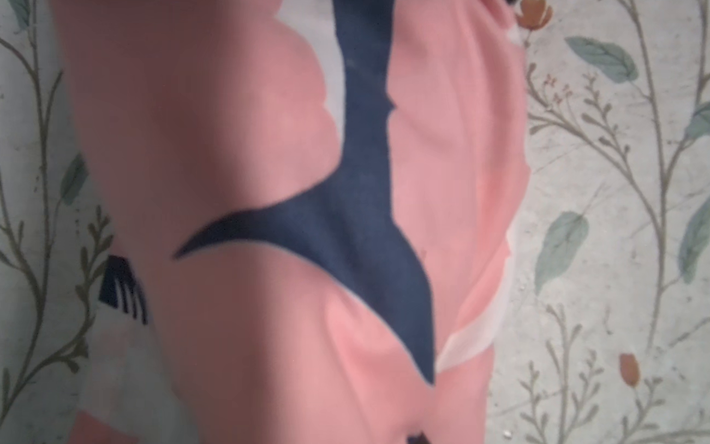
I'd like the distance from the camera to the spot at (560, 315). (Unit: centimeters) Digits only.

11.4

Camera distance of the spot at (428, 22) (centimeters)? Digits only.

8.3

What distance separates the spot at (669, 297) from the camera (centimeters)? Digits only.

11.6

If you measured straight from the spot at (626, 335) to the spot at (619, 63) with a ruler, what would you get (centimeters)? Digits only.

8.1

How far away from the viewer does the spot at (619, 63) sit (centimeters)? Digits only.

12.9

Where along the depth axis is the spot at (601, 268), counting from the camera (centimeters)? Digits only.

11.7

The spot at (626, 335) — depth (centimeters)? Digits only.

11.4

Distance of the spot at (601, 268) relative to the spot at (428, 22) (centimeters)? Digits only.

8.5

